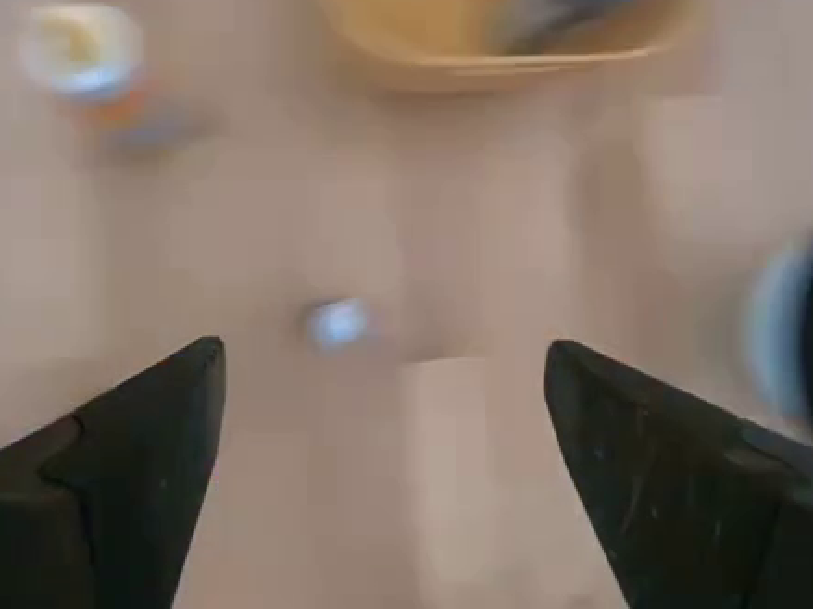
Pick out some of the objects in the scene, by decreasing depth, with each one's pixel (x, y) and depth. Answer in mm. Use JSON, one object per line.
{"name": "small white cube", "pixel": [336, 324], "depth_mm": 284}
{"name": "orange white bottle", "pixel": [91, 56], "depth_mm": 178}

